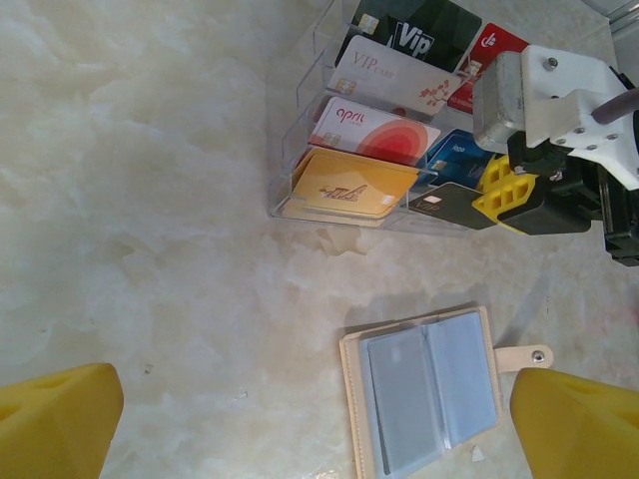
Q1. how far away is the spot at pixel [456, 101] from the camera in this shot
[A] 12.6 cm
[B] 27.4 cm
A1. [B]

Q2. The spot at pixel [99, 29] or the spot at pixel [292, 102]: which one is farther away from the camera?
[A] the spot at pixel [99, 29]
[B] the spot at pixel [292, 102]
A2. [B]

Q3. What depth would a depth sensor at the camera report for the spot at pixel [448, 413]?
[A] 15.2 cm
[B] 123.1 cm
[C] 61.3 cm
[D] 30.5 cm
A3. [D]

Q4. In terms of depth, which comes first from the camera: the spot at pixel [398, 33] or the spot at pixel [14, 187]?
[A] the spot at pixel [398, 33]
[B] the spot at pixel [14, 187]
A4. [B]

Q5. Say the depth of the spot at pixel [119, 180].
[A] 22.1 cm
[B] 13.0 cm
A5. [A]

Q6. How much distance lies between the spot at pixel [14, 187] and the spot at pixel [119, 180], point to point?
[A] 1.0 cm
[B] 1.7 cm
[C] 2.9 cm
[D] 4.9 cm
A6. [D]

Q7. how far the spot at pixel [448, 413] from the spot at pixel [398, 33]
[A] 10.6 cm
[B] 27.3 cm
[C] 17.0 cm
A7. [B]

